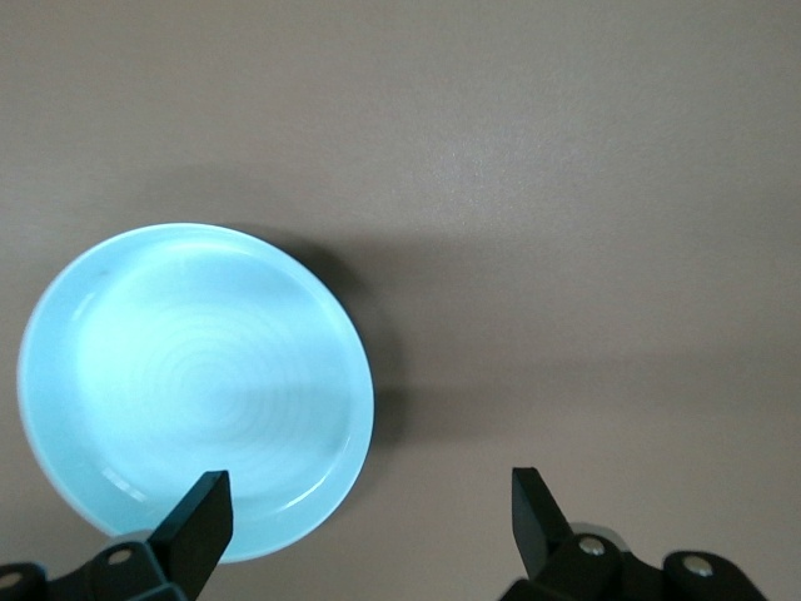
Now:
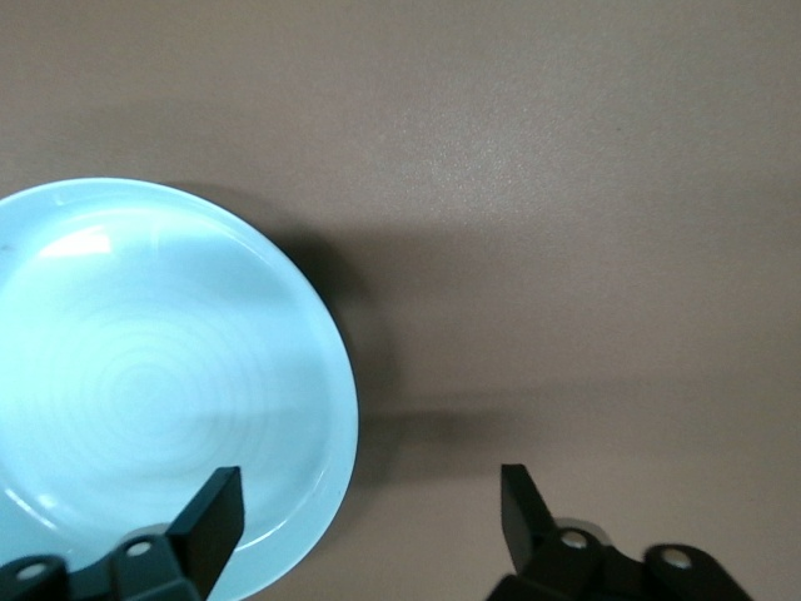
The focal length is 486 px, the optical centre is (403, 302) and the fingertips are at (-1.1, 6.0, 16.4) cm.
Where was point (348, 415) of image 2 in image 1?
[365, 394]
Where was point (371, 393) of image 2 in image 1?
[382, 376]
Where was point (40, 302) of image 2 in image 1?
[125, 311]
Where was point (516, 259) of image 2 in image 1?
[512, 259]
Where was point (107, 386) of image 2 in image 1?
[169, 370]
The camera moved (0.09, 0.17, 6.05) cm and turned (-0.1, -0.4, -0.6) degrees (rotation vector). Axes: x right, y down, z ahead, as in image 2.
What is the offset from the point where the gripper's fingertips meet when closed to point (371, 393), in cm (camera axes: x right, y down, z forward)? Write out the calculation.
Match in image 1: (382, 376)
Lens distortion: small
With the camera's turn undone = (382, 376) rotated by (0.1, 0.4, 0.6) degrees = (385, 375)
Disparity in y = 375 − 393 = -18 px
Pixels from centre = 375 − 302 = 73 px
Depth = (focal length × move down − pixels from centre × move ahead) / disparity = (486 × 0.17 − 73 × 6.05) / (-18) = (82.62 − 441.65) / (-18) = -359.03 / (-18) = 19.9 cm
Right of the camera = (x − centre x) × depth / focal length = (371 − 403) × 19.9 / 486 = -1.3 cm
Down from the camera = (y − centre y) × depth / focal length = (393 − 302) × 19.9 / 486 = 3.7 cm
From the fingertips = (right, down, depth) − fingertips = (-1.3, 3.7, 19.9) − (-1.1, 6.0, 16.4) = (-0.2, -2.3, 3.5) cm
Between the fingers? no
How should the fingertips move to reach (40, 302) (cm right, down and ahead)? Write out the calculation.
Match in image 1: (125, 311)
Lens distortion: small
With the camera's turn undone = (125, 311) rotated by (0.1, 0.4, 0.6) degrees = (129, 307)
Disparity in x = 129 − 40 = 89 px
Pixels from centre = 129 − 403 = -274 px
Depth = (focal length × move right − pixels from centre × move ahead) / disparity = (486 × 0.09 − (-274) × 6.05) / 89 = (43.74 − (-1657.7)) / 89 = 1701.44 / 89 = 19.1 cm
Right of the camera ≈ -14.5 cm
Down from the camera ≈ 0.0 cm
From the fingertips = (right, down, depth) − fingertips = (-14.5, 0.0, 19.1) − (-1.1, 6.0, 16.4) = (-13.4, -6.0, 2.7) cm
Between the fingers? no
